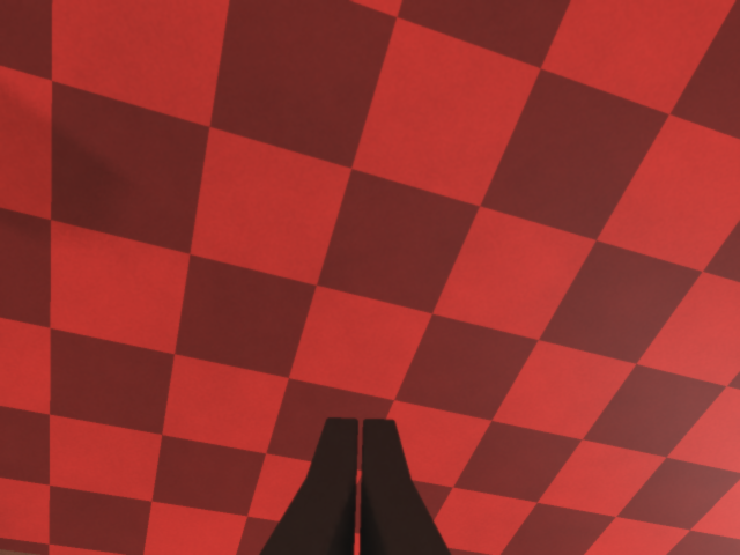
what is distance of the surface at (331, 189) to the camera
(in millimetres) 103 mm, roughly.
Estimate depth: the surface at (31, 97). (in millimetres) Looks like 92 mm.
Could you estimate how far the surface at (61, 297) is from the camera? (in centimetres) About 11.3 cm.
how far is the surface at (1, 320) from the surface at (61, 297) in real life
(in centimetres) About 1.7 cm apart.
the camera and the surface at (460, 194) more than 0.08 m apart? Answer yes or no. Yes.
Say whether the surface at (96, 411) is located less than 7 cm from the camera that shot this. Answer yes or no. No.
